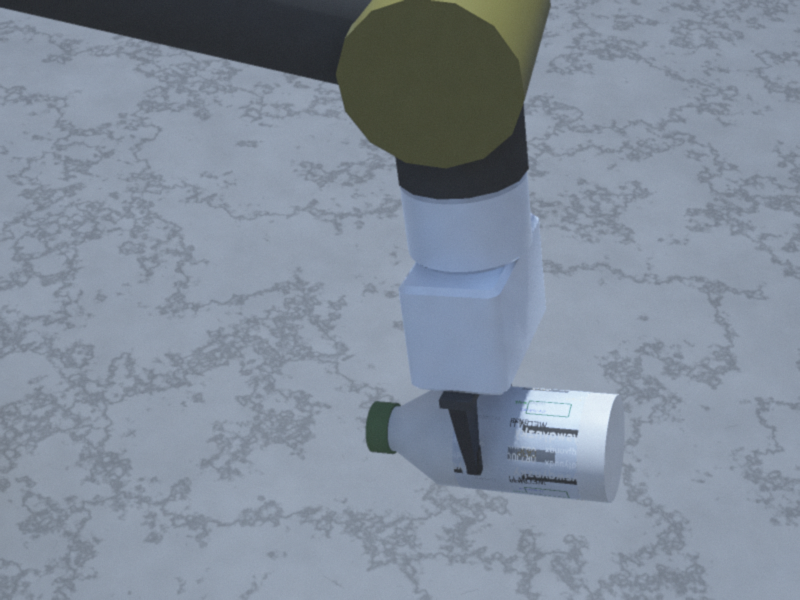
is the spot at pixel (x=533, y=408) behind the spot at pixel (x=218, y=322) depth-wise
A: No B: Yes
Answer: A
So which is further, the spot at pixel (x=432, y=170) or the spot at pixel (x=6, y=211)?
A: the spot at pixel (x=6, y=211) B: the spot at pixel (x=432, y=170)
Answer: A
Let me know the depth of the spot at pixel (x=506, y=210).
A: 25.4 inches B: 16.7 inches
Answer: A
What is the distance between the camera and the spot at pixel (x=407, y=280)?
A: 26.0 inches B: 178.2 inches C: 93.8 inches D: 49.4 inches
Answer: A
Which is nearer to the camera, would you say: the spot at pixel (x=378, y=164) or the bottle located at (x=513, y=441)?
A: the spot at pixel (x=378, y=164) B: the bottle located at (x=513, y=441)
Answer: B
